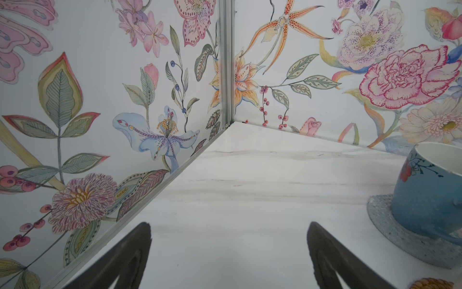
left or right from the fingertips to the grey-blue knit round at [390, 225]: Right.
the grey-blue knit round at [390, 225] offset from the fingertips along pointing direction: 0.098 meters.
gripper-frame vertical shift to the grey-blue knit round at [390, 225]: 0.126 meters down.
